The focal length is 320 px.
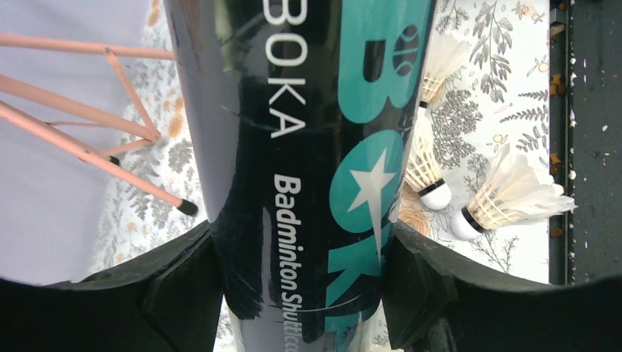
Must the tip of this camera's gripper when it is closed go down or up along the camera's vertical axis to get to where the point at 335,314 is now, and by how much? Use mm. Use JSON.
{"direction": "down", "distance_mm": 25}

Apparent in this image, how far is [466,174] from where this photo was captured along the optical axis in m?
0.295

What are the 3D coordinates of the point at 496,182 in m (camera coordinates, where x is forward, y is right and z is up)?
(0.242, 0.142, -0.003)

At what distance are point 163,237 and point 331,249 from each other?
484 mm

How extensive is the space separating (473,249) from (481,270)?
0.737 feet

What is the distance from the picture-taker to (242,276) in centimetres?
9.8

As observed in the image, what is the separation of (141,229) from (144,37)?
41.5cm

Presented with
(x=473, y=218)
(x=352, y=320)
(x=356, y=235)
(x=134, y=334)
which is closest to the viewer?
(x=134, y=334)

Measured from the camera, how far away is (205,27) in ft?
0.203

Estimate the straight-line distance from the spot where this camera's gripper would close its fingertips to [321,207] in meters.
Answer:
0.072

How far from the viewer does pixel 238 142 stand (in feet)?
0.240

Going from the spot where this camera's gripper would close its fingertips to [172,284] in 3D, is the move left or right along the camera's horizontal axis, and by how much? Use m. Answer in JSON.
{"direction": "left", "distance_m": 0.035}

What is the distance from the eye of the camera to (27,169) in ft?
1.743

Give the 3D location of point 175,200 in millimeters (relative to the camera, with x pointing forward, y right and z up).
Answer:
(449, -196, -30)

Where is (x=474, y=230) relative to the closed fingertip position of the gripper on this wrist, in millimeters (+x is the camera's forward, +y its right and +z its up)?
(113, 137, -24)

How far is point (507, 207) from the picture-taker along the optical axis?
238 millimetres

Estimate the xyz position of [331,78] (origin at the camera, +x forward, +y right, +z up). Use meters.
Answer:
(0.063, 0.004, 0.020)

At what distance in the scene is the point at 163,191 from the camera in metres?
0.440

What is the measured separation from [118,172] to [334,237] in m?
0.408

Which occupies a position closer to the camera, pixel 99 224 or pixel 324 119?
pixel 324 119

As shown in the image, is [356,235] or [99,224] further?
[99,224]

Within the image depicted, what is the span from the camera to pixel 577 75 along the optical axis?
0.265 meters

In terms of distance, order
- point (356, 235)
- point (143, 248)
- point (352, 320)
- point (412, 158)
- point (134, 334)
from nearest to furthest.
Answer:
point (134, 334), point (356, 235), point (352, 320), point (412, 158), point (143, 248)

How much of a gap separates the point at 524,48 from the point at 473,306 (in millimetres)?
316

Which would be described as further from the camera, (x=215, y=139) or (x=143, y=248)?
(x=143, y=248)

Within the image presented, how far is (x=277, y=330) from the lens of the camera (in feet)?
0.347

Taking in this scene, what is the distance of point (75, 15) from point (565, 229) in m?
0.807
